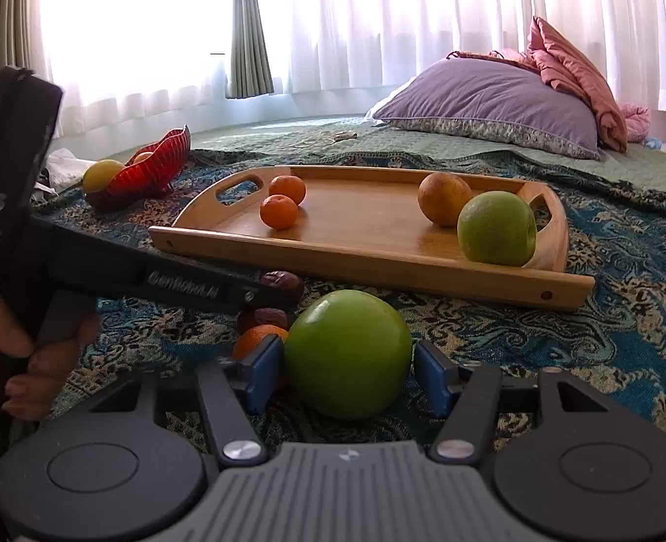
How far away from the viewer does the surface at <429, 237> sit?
30.4 centimetres

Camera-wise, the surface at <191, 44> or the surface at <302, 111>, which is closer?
the surface at <191, 44>

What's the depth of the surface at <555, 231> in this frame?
24.0 centimetres

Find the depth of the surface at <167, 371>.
18.5 centimetres

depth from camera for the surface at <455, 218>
30.2 centimetres

